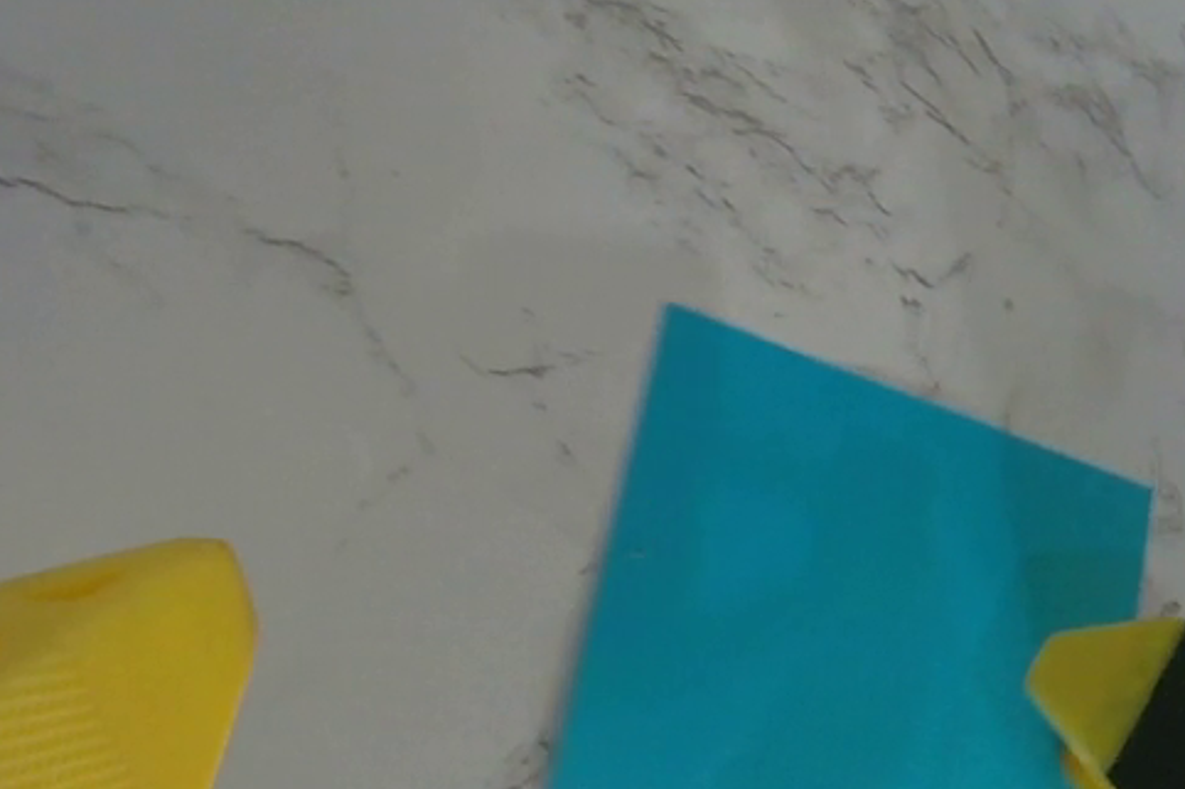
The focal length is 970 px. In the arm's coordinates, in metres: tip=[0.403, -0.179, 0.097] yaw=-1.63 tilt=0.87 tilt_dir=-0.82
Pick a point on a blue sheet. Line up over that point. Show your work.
Blue sheet: pixel (842, 561)
Going straight down, the gripper lands at: (412, 499)
Gap right in the image: about 0.101 m
Gap up in the image: about -0.022 m
Image right, in the arm's axes = (cos(yaw), sin(yaw)) = (cos(-1.63), sin(-1.63)) = (-0.059, -0.998)
Image up, in the arm's axes = (-sin(yaw), cos(yaw)) = (0.998, -0.059)
Move = gap right * image right + gap up * image up = 0.101 * (-0.059, -0.998) + (-0.022) * (0.998, -0.059) = (-0.028, -0.100) m
New position = tip + move = (0.403, -0.179) + (-0.028, -0.100) = (0.375, -0.279) m
Length of the move = sqrt((-0.028)^2 + (-0.100)^2) = 0.104 m
Lined up before the move (within 0.02 m)? 0.104 >= 0.02, so no
